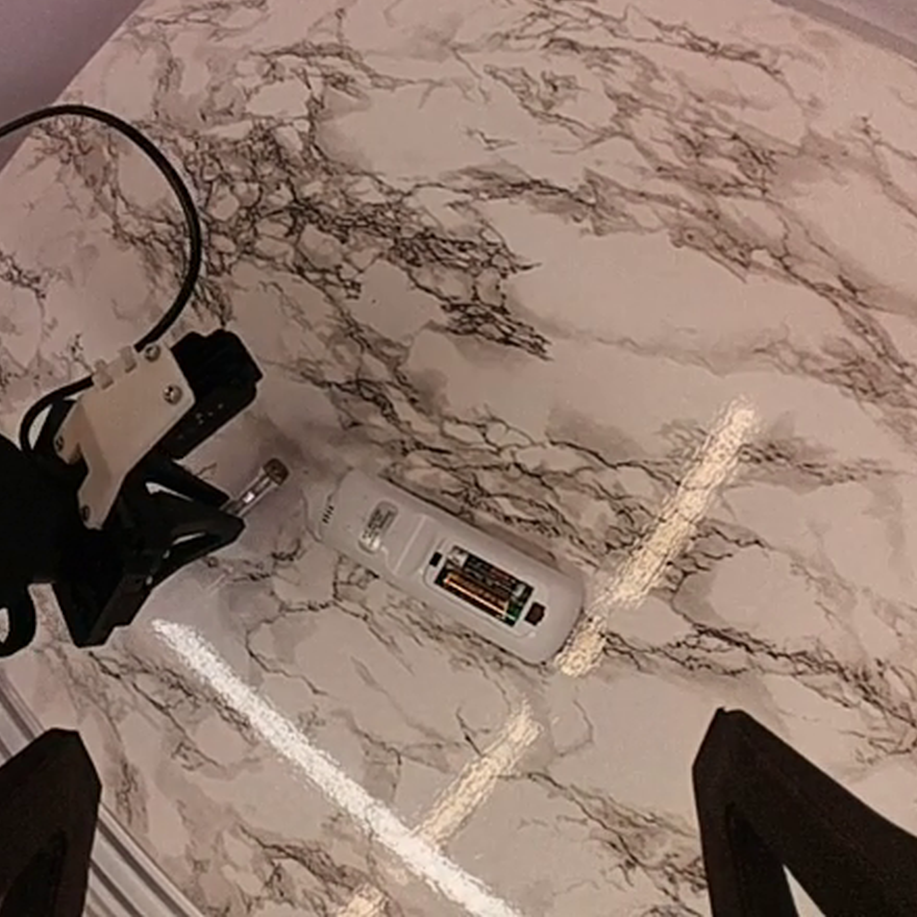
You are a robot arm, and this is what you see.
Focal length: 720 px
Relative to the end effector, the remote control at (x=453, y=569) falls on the right.
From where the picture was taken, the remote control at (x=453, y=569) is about 35 cm away.
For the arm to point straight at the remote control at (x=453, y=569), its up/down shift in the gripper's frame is 14 cm down.
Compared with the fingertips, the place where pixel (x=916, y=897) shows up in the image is lower.
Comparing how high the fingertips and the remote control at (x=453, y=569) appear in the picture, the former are lower.
